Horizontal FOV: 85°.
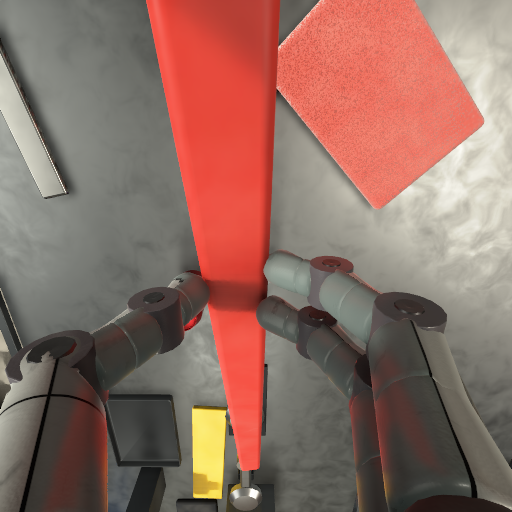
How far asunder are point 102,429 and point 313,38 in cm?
52.3

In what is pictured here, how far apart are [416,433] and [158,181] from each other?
1.776ft

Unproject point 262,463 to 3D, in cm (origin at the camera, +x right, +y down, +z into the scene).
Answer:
(1.9, 60.9, 81.8)

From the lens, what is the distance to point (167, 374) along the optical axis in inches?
27.18

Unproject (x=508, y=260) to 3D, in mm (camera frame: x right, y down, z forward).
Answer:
(522, 9, 577)

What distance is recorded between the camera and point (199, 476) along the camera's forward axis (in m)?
0.818

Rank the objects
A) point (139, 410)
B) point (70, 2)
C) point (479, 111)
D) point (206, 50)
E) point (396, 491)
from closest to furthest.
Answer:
point (396, 491) → point (206, 50) → point (70, 2) → point (479, 111) → point (139, 410)

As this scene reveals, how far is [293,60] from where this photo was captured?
1.403ft

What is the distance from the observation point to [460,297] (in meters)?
0.610

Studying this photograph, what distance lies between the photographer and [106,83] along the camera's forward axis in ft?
1.501

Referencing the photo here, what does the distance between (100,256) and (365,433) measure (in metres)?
0.612

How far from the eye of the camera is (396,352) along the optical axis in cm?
6.0

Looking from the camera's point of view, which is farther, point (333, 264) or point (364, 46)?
point (364, 46)

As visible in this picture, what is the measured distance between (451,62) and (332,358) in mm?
571

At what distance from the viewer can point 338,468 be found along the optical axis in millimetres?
827

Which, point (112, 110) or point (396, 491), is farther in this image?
point (112, 110)

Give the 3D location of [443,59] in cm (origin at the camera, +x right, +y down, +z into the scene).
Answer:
(28.7, -30.1, 42.7)

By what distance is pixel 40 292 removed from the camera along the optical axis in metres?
0.603

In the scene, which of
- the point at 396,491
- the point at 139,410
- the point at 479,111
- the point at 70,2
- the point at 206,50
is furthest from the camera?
the point at 139,410

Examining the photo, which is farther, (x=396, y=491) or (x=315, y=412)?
(x=315, y=412)

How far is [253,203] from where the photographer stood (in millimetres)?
95

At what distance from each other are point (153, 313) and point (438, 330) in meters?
0.084

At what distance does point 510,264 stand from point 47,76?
0.931 meters
